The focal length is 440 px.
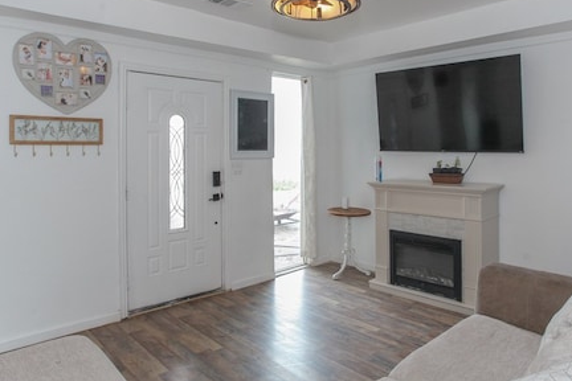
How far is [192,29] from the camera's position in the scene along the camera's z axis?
373 cm

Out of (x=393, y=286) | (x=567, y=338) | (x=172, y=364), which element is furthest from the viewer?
(x=393, y=286)

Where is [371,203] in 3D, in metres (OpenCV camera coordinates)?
(1.01, 0.14, 5.07)

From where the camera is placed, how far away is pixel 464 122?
3889mm

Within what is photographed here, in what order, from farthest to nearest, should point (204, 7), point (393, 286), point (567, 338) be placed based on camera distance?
1. point (393, 286)
2. point (204, 7)
3. point (567, 338)

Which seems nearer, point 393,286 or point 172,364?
point 172,364

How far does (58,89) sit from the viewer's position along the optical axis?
132 inches

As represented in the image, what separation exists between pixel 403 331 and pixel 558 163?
1.89 m

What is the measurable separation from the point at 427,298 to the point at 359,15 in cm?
266

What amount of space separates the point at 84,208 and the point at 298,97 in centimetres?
318

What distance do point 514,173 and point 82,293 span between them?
3.76 m

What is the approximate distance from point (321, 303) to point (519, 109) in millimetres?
2450

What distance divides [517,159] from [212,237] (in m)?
2.94

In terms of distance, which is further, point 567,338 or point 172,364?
point 172,364

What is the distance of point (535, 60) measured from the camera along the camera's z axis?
11.6 ft

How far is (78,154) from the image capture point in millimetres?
3528

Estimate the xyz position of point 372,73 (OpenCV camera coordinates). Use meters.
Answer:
(1.00, -1.35, 4.85)

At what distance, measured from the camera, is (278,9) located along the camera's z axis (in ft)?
7.66

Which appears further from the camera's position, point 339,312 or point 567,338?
point 339,312

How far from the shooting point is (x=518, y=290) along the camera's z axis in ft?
7.61

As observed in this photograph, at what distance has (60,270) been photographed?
3.52m

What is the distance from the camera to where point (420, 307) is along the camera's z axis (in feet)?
12.9

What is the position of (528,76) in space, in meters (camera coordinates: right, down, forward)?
(2.11, -0.99, 3.58)
